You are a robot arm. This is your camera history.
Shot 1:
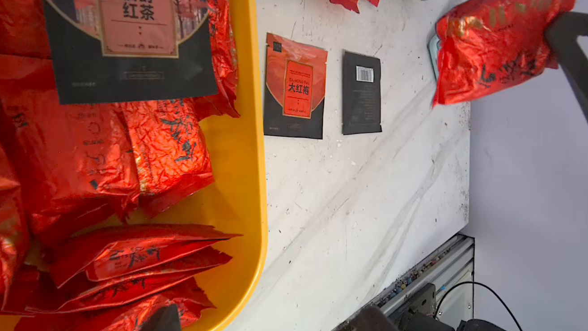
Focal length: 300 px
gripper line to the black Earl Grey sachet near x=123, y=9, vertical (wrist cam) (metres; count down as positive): -0.080
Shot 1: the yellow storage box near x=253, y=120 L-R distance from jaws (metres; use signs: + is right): -0.012
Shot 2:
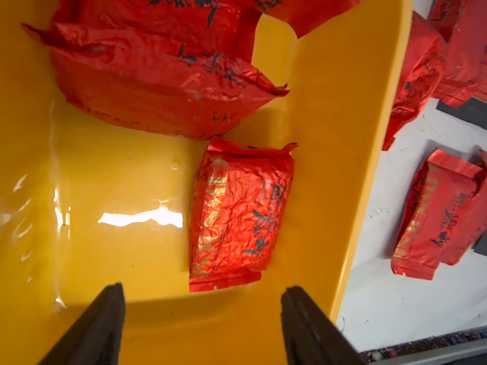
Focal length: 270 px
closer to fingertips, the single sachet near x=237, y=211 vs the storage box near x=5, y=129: single sachet
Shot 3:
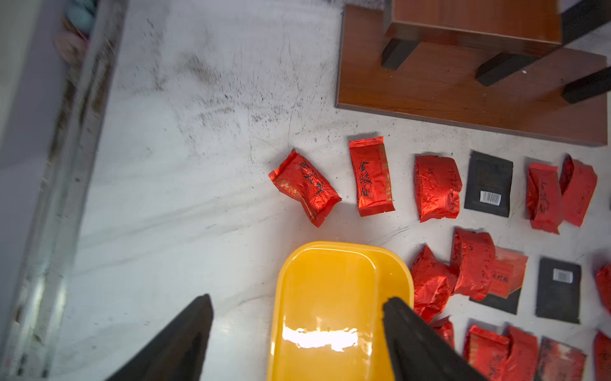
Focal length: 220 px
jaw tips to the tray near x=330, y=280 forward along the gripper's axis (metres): 0.157
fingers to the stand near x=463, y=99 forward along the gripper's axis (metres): 0.298
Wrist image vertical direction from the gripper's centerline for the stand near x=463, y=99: up
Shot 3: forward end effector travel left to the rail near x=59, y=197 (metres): 0.197
